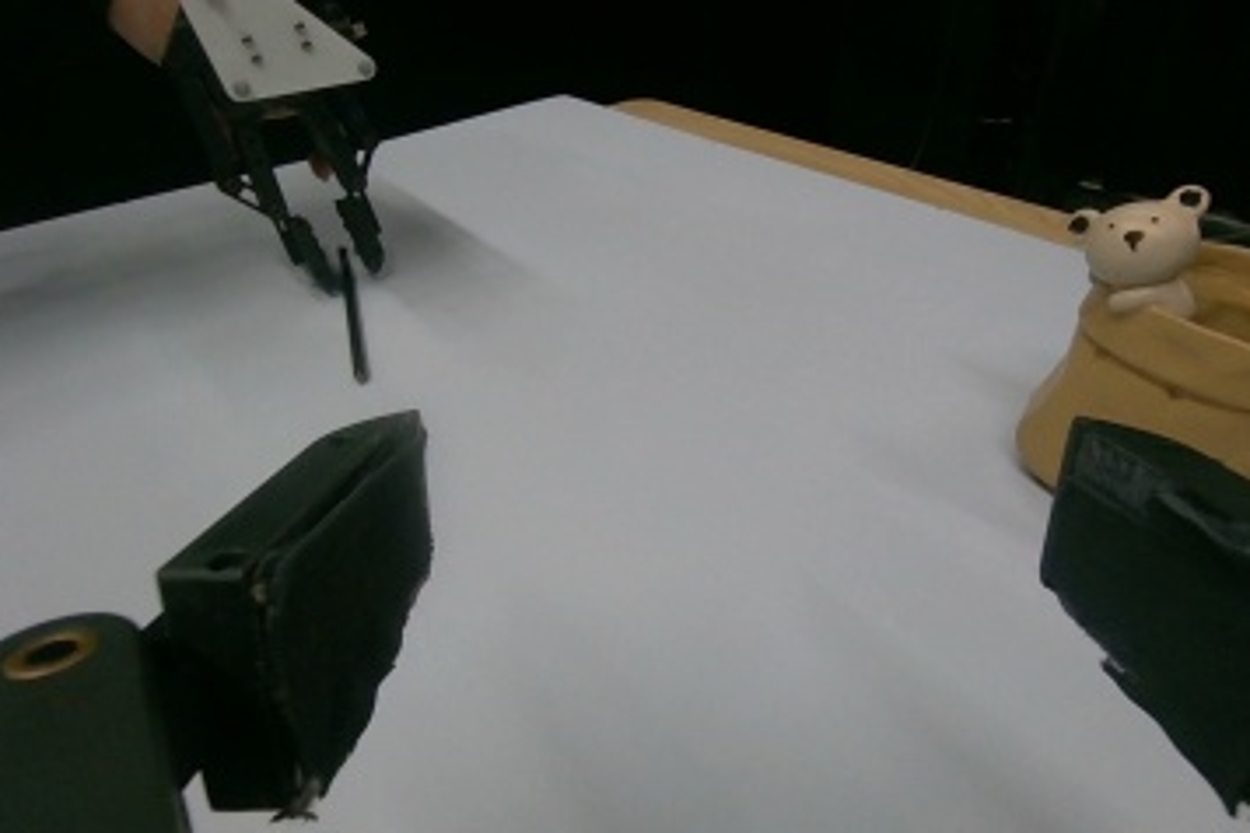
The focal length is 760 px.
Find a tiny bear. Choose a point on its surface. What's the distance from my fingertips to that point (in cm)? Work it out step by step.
Where the fingertips would meet: at (720, 463), depth ~ 11.2 cm
Tiny bear: at (1139, 236), depth ~ 21.1 cm
Forward = object depth - fingertip depth = 21.1 - 11.2 = 9.9 cm
Right of the fingertips ~ 12.5 cm
Down from the fingertips ~ -5.8 cm
Total distance = sqrt(forward**2 + right**2 + down**2) = sqrt(9.9**2 + 12.5**2 + (-5.8)**2) = 17.0 cm
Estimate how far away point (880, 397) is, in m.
0.319
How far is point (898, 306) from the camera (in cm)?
37.9
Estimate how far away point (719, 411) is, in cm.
31.4
